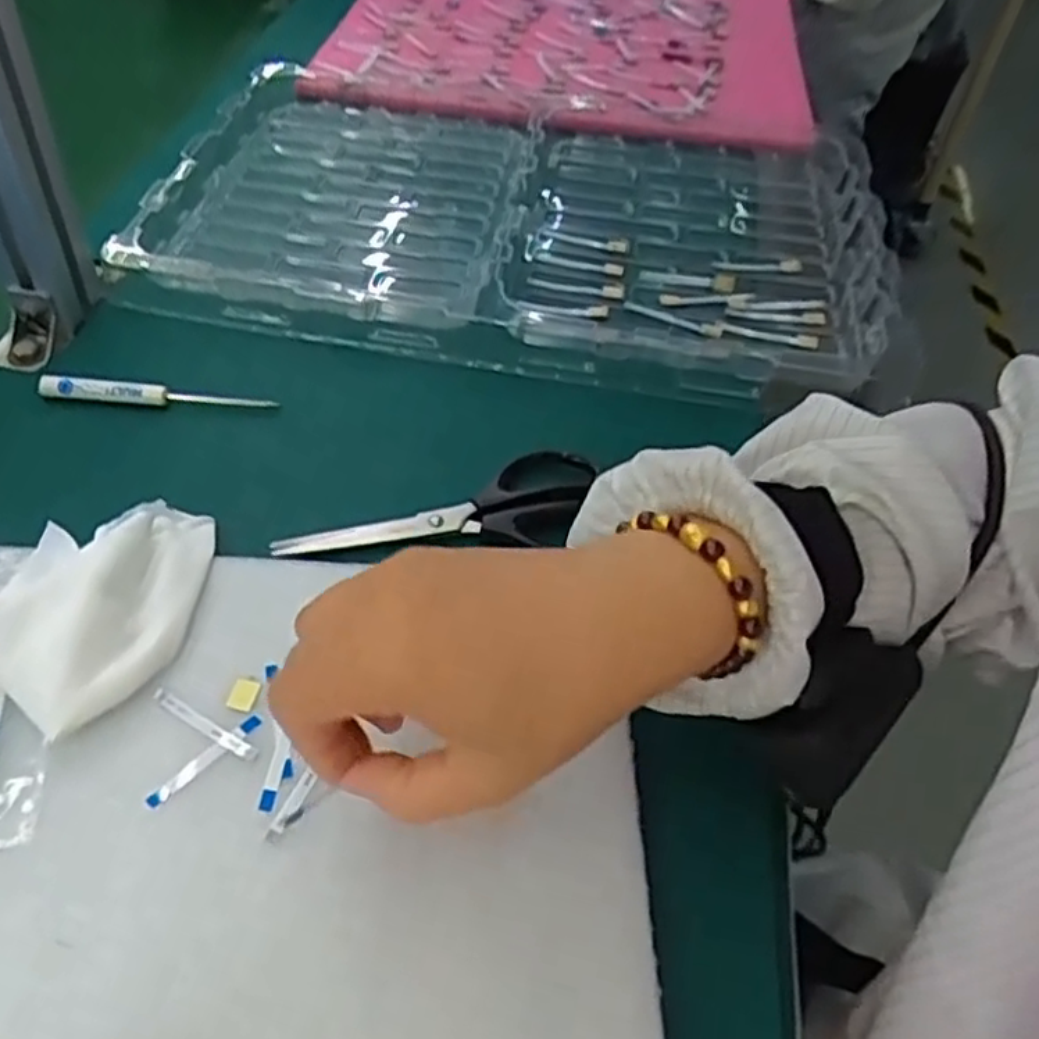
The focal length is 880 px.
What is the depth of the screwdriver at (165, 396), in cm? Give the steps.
Edge pixels: (37, 385), (280, 405)
True span across the view ≈ 13.4 cm
Span in pixels = √((280 - 37)² + (405 - 385)²) = 244 px
Distance from the camera = focal length × true span / span in pixels = 880 × 13.4 / 244 = 48.3 cm
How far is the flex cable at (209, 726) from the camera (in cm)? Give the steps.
Edge pixels: (153, 695), (255, 755)
True span across the view ≈ 4.6 cm
Span in pixels = √((255 - 153)² + (755 - 695)²) = 118 px
Distance from the camera = focal length × true span / span in pixels = 880 × 4.6 / 118 = 34.3 cm
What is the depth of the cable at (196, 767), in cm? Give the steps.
Edge pixels: (146, 806), (260, 717)
True span across the view ≈ 5.5 cm
Span in pixels = √((260 - 146)² + (806 - 717)²) = 145 px
Distance from the camera = focal length × true span / span in pixels = 880 × 5.5 / 145 = 33.4 cm
